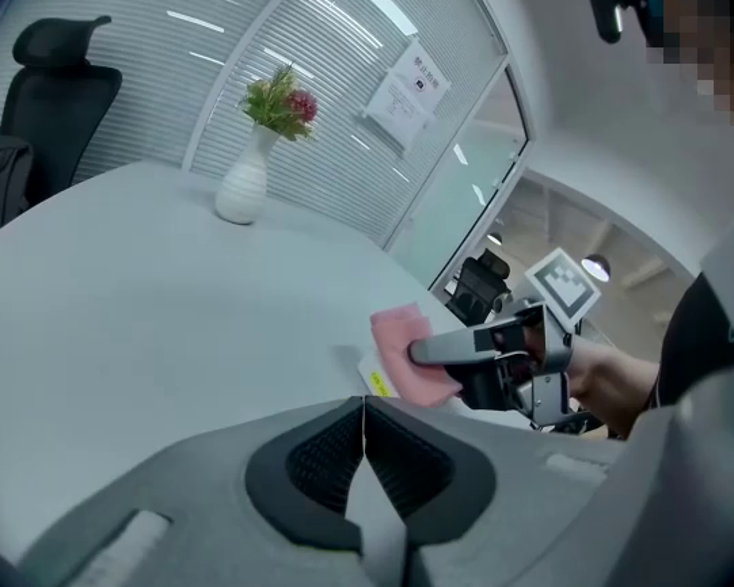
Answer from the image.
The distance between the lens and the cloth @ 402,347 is 203 mm.
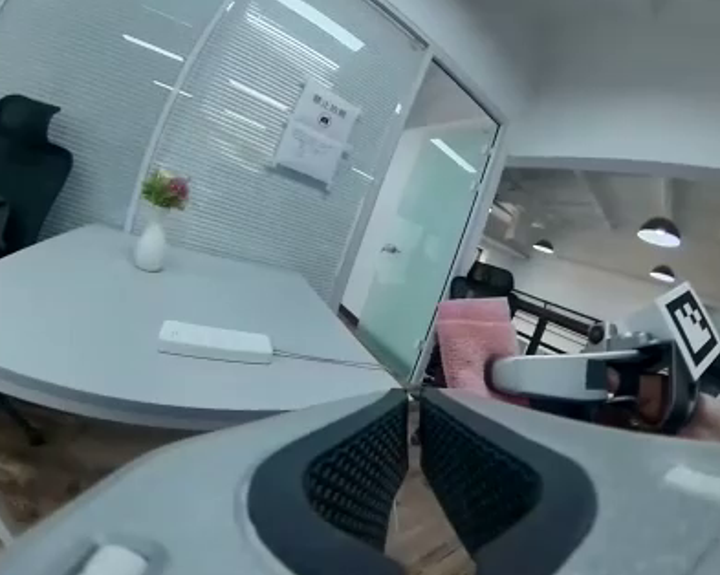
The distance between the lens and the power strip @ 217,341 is 573 mm.
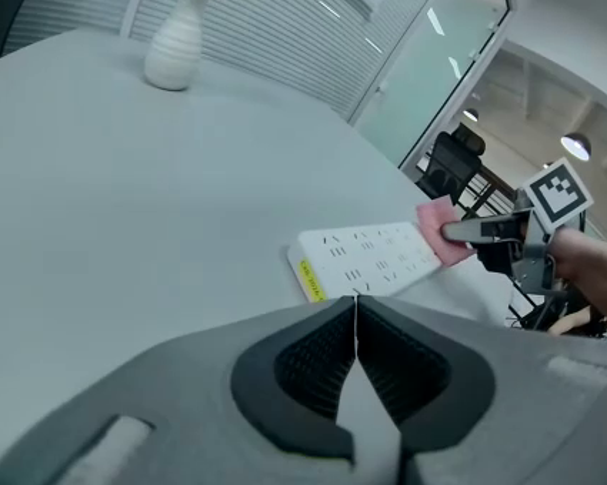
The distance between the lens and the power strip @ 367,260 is 205 mm.
